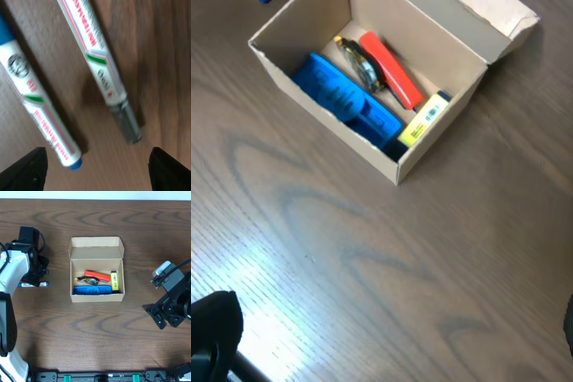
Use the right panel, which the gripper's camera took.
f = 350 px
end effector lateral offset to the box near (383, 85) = left 2 centimetres
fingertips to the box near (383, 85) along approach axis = 35 centimetres
